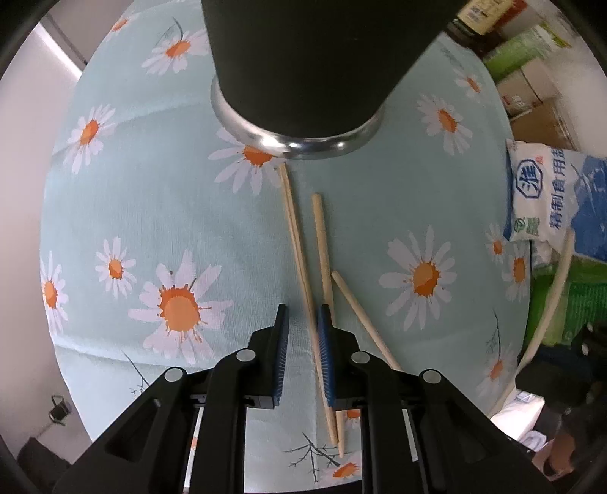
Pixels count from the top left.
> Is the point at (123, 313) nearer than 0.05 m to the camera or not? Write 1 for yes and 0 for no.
0
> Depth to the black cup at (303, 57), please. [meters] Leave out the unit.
0.058
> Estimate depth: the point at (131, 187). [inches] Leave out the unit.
4.5
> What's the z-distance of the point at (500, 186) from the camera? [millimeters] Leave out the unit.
155
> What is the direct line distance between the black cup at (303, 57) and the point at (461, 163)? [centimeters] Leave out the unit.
15.3
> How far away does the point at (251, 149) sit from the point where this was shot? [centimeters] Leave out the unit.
12.5
